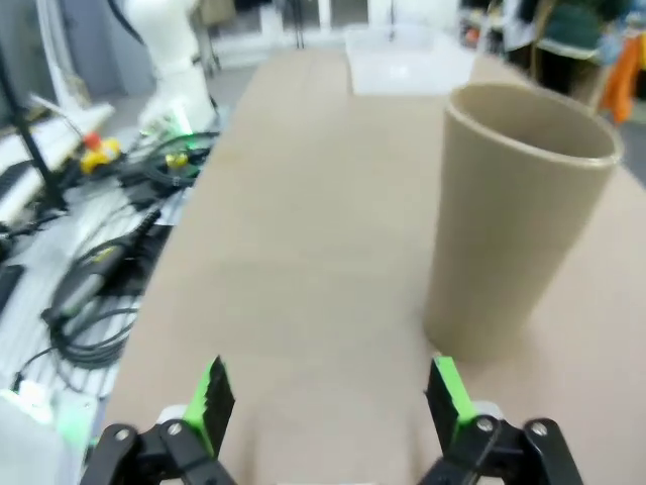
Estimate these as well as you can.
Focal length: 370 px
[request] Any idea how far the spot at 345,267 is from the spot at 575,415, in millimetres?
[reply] 210
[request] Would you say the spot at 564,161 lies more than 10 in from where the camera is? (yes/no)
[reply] No.
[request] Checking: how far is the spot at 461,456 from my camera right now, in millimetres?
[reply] 75
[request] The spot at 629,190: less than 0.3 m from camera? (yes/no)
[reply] No.
